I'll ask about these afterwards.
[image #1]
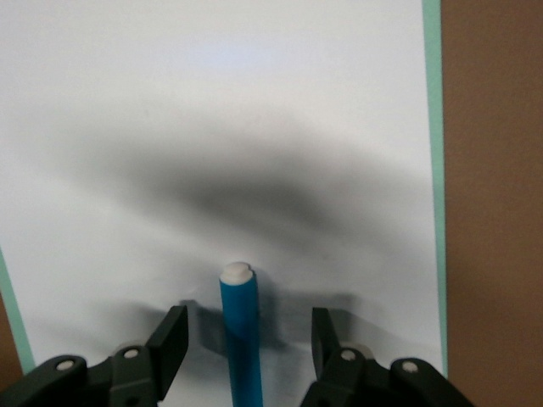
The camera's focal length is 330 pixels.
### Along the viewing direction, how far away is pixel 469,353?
6.6 inches

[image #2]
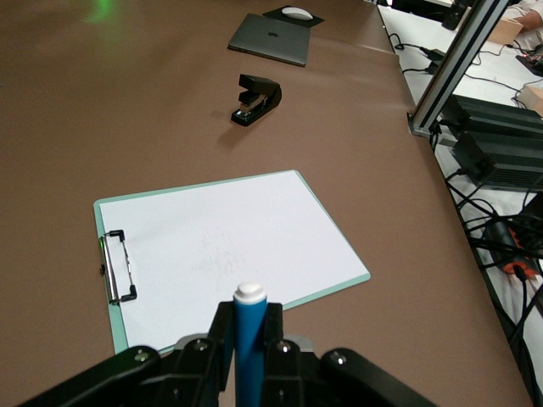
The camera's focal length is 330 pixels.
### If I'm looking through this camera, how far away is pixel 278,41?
37.3 inches

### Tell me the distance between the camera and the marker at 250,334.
5.8 inches

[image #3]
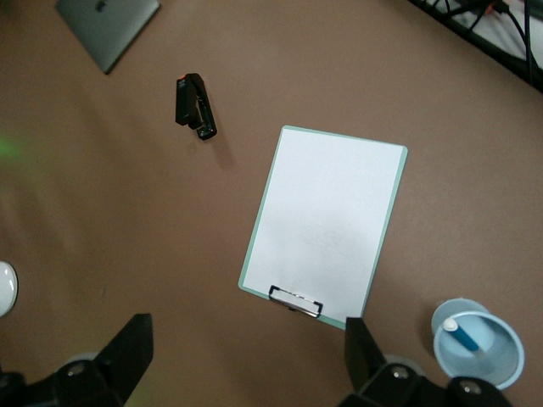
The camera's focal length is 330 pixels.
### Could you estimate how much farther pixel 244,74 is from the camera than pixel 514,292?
7.9 inches

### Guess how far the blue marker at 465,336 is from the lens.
15.7 inches

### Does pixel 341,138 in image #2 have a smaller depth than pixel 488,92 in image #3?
no

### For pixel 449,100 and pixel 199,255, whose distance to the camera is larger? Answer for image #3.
pixel 199,255

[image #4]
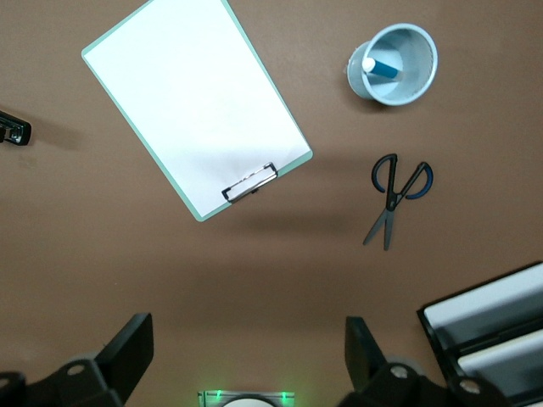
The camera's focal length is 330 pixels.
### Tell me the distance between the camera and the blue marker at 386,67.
16.3 inches

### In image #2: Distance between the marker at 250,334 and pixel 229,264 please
10.2 inches

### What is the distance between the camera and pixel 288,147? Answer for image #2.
23.7 inches

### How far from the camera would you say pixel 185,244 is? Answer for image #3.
25.8 inches

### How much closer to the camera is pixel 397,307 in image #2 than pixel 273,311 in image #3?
6.4 inches

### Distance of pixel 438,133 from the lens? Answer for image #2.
30.3 inches

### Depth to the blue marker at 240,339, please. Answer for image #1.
6.0 inches

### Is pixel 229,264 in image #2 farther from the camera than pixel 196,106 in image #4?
no

